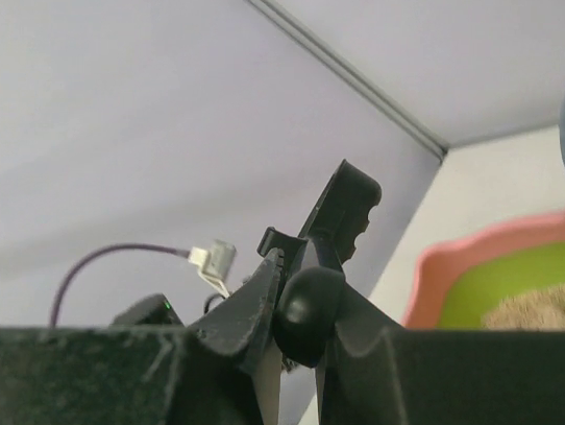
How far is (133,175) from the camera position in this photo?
30.30 inches

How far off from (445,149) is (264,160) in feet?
1.402

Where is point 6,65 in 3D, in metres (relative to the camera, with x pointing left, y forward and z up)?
(0.470, 0.708, 0.251)

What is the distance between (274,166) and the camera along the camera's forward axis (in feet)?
2.770

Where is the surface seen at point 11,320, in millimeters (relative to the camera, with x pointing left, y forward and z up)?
(466, 718, -185)

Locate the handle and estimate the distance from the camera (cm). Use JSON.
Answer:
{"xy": [306, 305], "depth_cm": 8.8}

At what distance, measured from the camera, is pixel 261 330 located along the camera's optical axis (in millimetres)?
78

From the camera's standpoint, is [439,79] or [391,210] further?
[391,210]

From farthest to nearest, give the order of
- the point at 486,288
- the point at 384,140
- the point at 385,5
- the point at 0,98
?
1. the point at 384,140
2. the point at 0,98
3. the point at 385,5
4. the point at 486,288

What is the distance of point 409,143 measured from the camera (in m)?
0.932

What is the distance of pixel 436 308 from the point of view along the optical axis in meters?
0.492

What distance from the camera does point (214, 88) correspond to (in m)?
0.807

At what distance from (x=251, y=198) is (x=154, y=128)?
0.749 ft

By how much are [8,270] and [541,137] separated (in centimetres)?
92.9

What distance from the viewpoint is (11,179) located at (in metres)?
0.715

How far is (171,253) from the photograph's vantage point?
786 mm

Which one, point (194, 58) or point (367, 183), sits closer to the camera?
point (367, 183)

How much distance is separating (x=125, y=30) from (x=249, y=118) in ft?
0.907
